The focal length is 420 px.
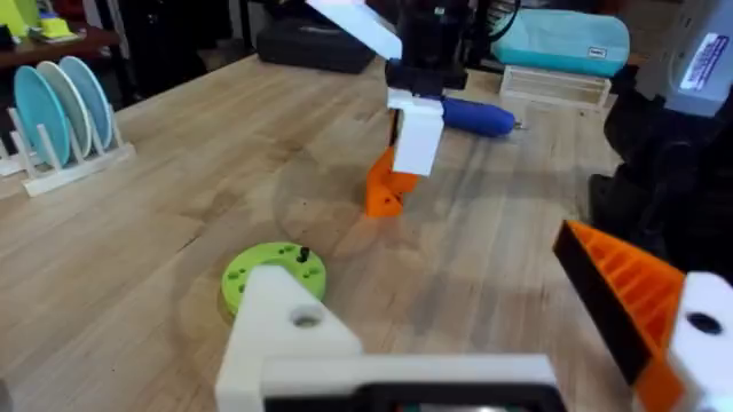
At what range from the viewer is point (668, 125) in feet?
1.175

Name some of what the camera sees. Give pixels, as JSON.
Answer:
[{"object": "plain white angular block", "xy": [286, 326]}, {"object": "orange ribbed wedge", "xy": [624, 285]}]

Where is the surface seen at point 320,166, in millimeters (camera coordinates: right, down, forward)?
(-57, -58, 554)

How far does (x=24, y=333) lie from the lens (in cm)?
32.4

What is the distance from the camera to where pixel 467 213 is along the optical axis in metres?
0.485

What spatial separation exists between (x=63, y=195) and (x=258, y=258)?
0.269 meters

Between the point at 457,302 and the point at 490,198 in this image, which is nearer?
the point at 457,302

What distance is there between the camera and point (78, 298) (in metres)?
0.355

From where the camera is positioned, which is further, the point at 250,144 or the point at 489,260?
the point at 250,144

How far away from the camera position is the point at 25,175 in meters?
0.501

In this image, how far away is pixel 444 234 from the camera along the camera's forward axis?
451mm

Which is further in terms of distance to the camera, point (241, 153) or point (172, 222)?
point (241, 153)

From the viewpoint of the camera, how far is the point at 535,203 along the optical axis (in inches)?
20.10

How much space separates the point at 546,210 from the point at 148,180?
48.2cm

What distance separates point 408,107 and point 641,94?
215 mm

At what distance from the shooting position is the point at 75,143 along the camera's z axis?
48.5 centimetres

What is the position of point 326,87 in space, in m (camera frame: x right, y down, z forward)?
(-0.069, -0.232, 0.790)

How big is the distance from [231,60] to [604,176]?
222.5 cm
